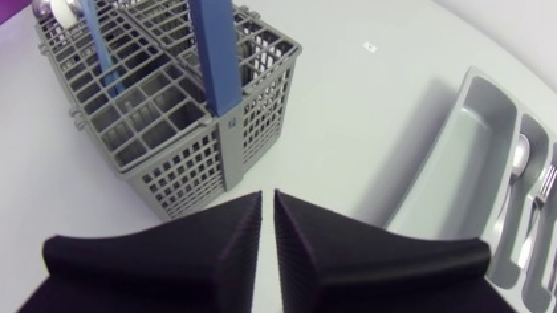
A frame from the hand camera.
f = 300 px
Input: Report the depth value at the surface at column 226, row 52. (in inches) Leave out the unit.
Output: 5.3
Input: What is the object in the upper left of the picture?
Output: It is a grey plastic basket with lattice sides and divided compartments.
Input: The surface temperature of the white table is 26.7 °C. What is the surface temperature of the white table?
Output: The surface temperature of the white table is 26.7 °C.
Input: How far into the scene is the surface at column 202, row 174, counting from the camera (inches)? Leave out the unit.
Output: 8.0
Input: Which is further into the scene, the organizer at column 463, row 141 or the surface at column 81, row 181?
Output: organizer at column 463, row 141
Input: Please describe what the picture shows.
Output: The picture shows a grey lattice basket holding several items and a grey tray containing metal utensils on a white surface, with two dark gripper fingers in the foreground.
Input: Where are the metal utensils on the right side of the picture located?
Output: The metal utensils are in the compartments of the grey tray.
Input: How far does the point at column 519, row 154 lie from the point of view of this shot (inches)? Leave out the unit.
Output: 11.4
